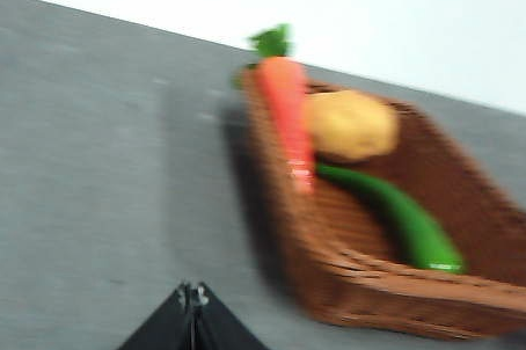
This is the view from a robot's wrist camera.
sideways move to the pepper at [392, 216]	14.7 cm right
the brown wicker basket at [439, 292] distance (gripper tips)	18.2 cm
depth of the pepper at [392, 216]	38.8 cm
